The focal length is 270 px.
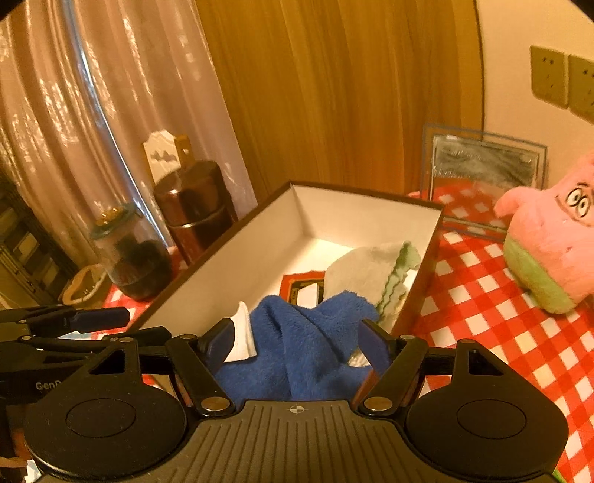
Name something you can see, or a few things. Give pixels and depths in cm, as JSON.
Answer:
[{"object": "fluffy blue towel", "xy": [308, 346], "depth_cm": 24.9}]

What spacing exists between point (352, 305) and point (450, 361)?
0.217m

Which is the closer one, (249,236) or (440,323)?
(440,323)

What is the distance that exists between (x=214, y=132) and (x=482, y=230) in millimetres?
1200

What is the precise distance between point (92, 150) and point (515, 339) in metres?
1.734

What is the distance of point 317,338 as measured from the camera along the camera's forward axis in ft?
0.827

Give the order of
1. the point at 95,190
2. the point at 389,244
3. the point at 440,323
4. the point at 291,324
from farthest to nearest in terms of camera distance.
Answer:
the point at 95,190 > the point at 389,244 > the point at 440,323 > the point at 291,324

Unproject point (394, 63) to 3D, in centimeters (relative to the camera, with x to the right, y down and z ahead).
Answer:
(16.7, -33.0, 36.8)

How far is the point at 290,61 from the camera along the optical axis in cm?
36.5

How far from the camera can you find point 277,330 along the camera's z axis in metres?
0.288

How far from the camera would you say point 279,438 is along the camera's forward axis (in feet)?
0.153

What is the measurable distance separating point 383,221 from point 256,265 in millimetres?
197

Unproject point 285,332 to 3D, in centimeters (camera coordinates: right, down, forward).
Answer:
(-1.1, 7.6, 27.2)

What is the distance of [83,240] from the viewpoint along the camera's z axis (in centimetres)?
149.6

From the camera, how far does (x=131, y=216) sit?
1.295 ft

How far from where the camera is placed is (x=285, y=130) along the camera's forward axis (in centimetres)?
44.5

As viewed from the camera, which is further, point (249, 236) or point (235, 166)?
point (235, 166)

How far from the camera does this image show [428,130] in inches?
14.90
